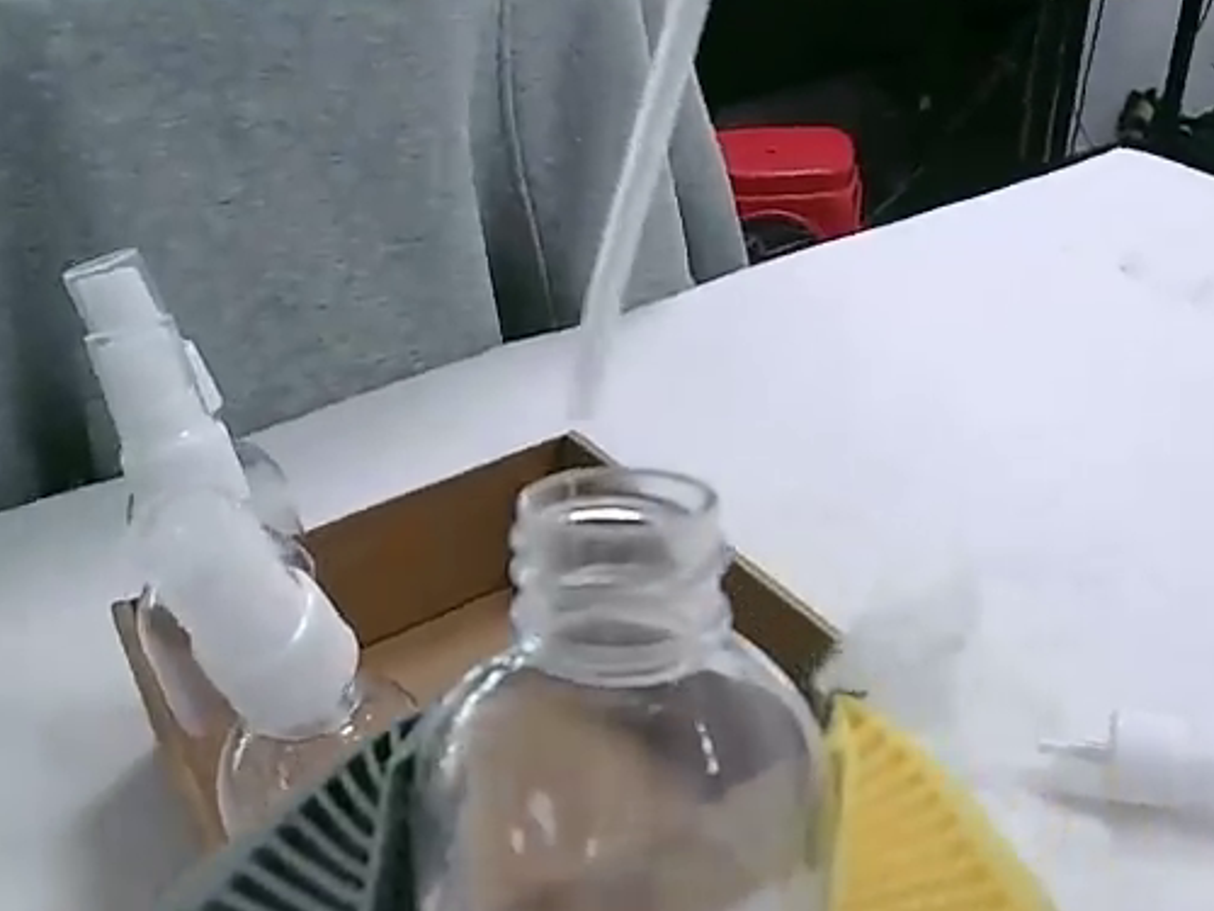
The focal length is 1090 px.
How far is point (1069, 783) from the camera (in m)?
0.295
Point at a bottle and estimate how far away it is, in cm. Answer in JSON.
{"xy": [620, 836], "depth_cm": 9.9}
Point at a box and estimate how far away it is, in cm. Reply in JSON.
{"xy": [416, 569], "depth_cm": 35.8}
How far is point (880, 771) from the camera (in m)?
0.106
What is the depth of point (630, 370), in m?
0.524
